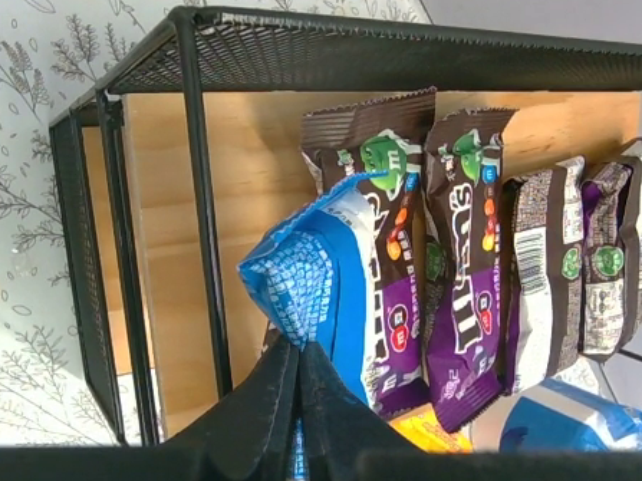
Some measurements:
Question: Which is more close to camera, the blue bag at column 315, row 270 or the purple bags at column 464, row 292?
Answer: blue bag

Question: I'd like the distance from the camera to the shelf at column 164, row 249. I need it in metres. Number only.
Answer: 0.195

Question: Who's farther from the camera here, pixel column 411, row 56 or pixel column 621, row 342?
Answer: pixel column 621, row 342

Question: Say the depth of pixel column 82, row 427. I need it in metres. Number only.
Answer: 0.349

